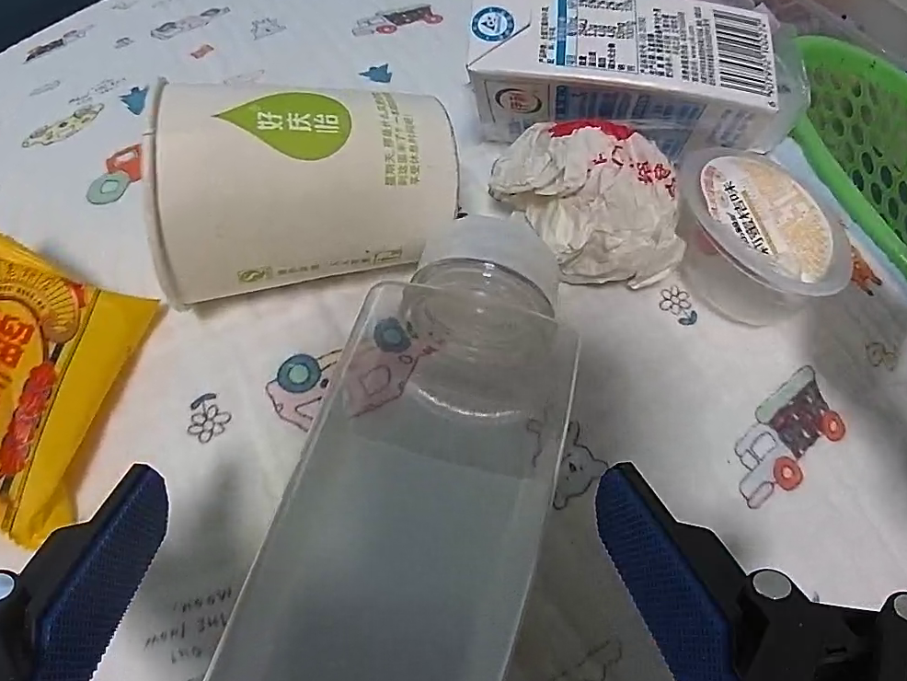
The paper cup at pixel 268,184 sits 136 mm from the camera.
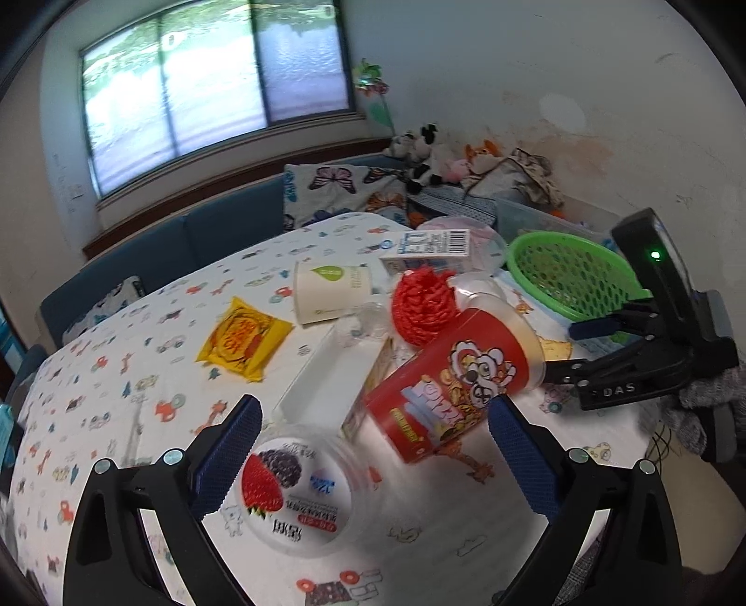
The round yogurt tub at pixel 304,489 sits 143 mm from the camera.
